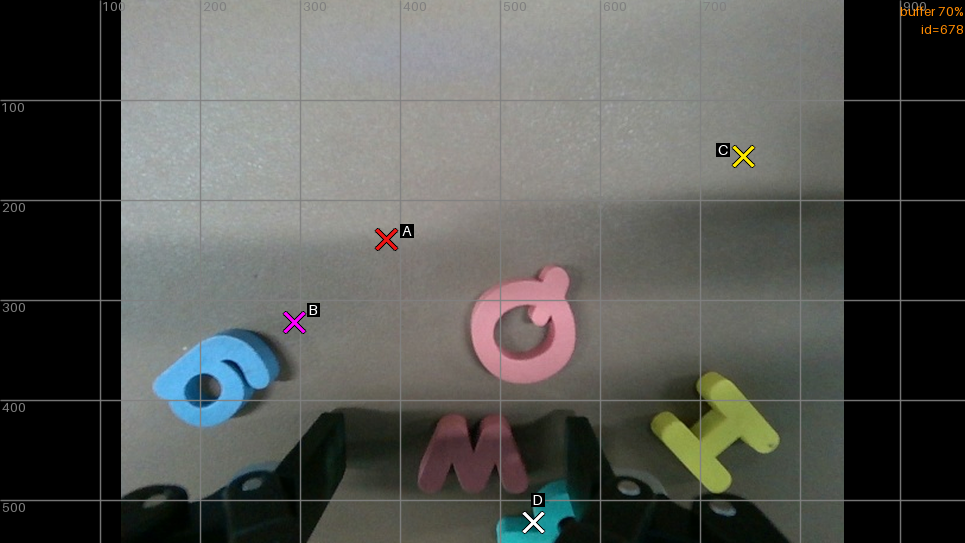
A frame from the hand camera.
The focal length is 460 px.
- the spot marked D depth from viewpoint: 0.158 metres.
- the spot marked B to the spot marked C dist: 0.152 metres.
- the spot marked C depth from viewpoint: 0.144 metres.
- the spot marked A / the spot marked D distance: 0.109 metres.
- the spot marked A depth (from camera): 0.144 metres.
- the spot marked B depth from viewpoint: 0.147 metres.
